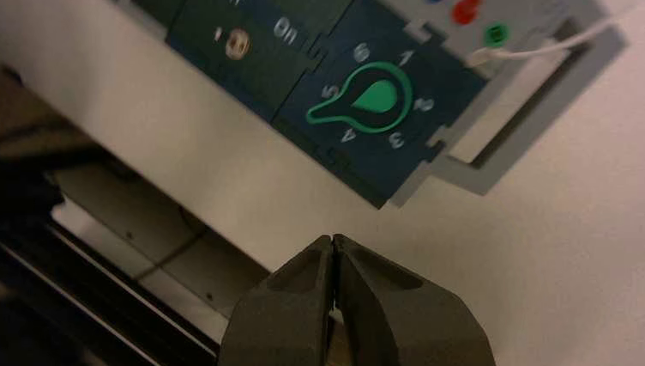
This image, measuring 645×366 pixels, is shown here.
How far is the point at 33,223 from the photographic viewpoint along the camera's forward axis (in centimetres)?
40.6

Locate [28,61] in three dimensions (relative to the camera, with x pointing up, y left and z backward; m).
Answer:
(0.133, 0.321, -0.386)

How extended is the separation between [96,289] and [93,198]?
20.4cm

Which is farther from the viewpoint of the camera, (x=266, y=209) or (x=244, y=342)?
(x=266, y=209)

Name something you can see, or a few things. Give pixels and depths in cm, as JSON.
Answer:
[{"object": "knob", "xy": [371, 98], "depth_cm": 22.3}]

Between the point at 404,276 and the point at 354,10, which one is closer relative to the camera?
the point at 404,276

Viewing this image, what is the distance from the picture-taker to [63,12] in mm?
361

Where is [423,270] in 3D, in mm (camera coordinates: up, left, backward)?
(-85, -98, -358)

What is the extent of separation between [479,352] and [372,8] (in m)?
0.216

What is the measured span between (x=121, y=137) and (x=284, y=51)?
0.239m

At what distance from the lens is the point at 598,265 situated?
328 millimetres

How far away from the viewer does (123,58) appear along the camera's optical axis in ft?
1.186

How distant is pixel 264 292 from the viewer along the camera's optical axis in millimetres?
87

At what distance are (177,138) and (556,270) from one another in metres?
0.384

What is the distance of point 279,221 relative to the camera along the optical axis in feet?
1.223

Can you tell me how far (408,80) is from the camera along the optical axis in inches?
9.32

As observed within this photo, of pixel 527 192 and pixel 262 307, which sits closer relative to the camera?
pixel 262 307

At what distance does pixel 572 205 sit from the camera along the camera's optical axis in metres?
0.319
